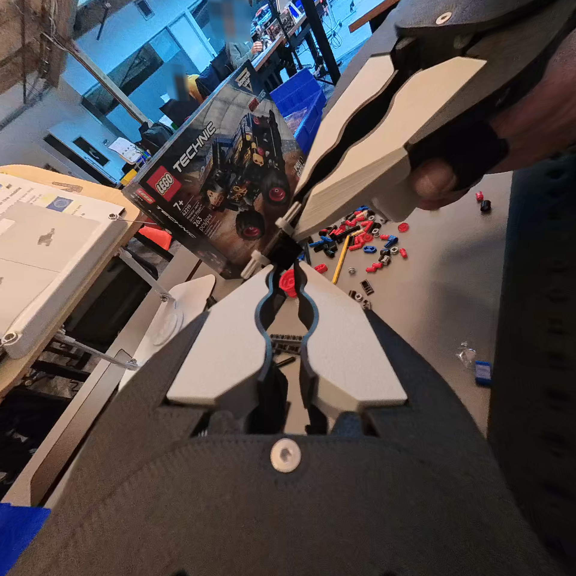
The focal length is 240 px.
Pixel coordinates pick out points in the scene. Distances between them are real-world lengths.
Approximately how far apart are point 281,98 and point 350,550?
0.744 m

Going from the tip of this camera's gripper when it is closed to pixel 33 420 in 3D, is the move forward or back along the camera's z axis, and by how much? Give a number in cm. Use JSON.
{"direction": "forward", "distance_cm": 138.5}

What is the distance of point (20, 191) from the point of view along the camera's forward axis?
14.09 inches

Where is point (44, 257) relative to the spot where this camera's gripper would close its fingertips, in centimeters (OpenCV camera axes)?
(-31.2, -2.4, 15.8)

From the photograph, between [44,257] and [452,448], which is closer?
[452,448]

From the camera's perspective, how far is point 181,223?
31.2 cm

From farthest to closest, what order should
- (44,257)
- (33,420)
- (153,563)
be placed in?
(33,420) → (44,257) → (153,563)

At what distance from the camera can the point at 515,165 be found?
15.4cm

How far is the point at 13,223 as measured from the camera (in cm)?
32.7

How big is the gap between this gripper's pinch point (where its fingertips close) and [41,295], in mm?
310

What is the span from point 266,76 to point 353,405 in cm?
298.1

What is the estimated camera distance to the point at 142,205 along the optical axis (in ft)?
1.020

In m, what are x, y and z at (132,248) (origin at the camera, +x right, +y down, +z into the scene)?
(-2.227, -0.566, 3.467)

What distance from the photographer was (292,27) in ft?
7.914

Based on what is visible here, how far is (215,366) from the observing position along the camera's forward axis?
7.2cm

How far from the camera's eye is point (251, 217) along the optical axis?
37.9 cm

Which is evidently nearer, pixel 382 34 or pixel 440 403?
pixel 440 403

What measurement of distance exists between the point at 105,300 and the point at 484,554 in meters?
1.559

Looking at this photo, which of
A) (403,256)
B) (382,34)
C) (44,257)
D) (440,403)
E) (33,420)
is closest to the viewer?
(440,403)

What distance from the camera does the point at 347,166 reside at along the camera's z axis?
4.41 inches

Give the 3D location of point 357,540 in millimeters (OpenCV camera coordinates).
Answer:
(11, 41, 39)

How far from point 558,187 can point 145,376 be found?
0.288 meters

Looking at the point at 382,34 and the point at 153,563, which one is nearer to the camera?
the point at 153,563

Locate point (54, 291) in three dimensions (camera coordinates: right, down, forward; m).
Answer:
(-0.270, 0.004, 0.279)

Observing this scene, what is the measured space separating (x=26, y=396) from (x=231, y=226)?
1981 mm

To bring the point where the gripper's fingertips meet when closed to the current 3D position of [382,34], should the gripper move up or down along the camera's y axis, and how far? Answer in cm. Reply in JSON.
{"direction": "up", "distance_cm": 12.1}

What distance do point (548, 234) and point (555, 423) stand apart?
0.410 feet
